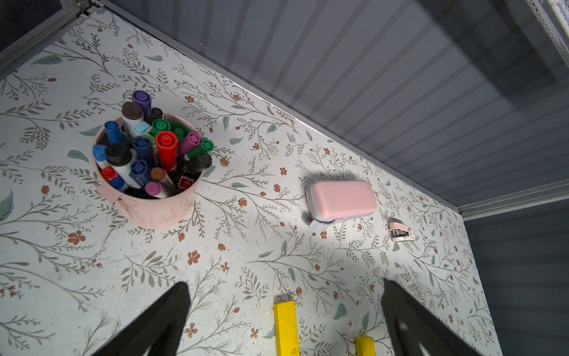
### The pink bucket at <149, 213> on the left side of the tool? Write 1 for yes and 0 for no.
1

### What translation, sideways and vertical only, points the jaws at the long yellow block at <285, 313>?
right 0.2cm; down 20.2cm

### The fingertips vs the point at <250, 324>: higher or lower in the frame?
higher

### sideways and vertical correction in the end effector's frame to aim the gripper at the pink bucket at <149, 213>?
left 13.5cm; down 3.1cm

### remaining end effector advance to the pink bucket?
~10.0cm

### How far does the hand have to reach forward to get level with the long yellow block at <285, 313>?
~11.0cm

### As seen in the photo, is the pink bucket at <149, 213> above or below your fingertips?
above

